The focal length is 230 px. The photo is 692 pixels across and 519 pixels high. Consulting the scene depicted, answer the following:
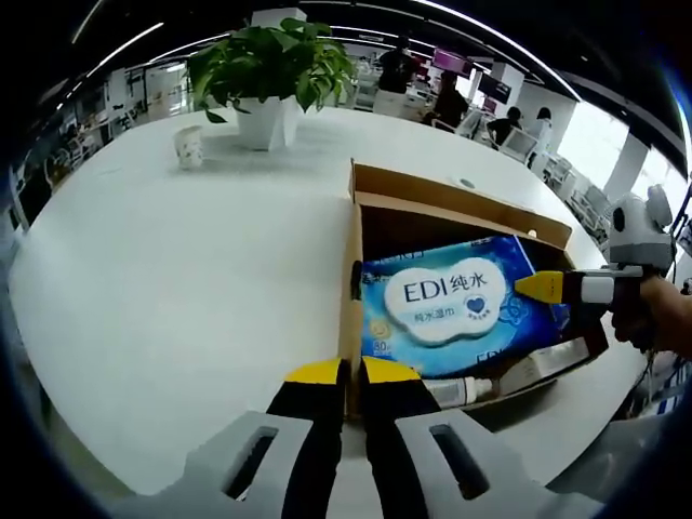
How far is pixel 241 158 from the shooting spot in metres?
0.41

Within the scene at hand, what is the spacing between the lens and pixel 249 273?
0.745 feet

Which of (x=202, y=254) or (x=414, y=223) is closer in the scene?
(x=414, y=223)

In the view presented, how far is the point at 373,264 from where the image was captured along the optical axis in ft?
0.70

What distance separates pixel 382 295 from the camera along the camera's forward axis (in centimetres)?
19.3

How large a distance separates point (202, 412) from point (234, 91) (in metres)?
0.48

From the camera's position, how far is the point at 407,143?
61.1 cm

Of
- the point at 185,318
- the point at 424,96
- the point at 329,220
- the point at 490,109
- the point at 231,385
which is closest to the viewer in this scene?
the point at 231,385

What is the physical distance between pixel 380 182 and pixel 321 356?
24.7 centimetres

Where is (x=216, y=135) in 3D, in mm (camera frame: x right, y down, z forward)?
(-398, -354, 510)

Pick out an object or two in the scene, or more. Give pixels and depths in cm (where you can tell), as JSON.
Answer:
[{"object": "brown cardboard shoe box", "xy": [454, 216]}, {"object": "white round table", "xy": [173, 270], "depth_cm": 20.8}]

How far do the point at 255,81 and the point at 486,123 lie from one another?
10.755 feet

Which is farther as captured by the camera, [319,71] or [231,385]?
[319,71]

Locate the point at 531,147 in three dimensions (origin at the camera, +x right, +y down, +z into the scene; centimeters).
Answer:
(236.0, -144.7, 206.4)

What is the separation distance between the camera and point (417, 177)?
31.8 centimetres

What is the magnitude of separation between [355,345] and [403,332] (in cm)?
7.8

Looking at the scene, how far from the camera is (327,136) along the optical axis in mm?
546

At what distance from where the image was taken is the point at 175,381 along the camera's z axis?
0.13 meters
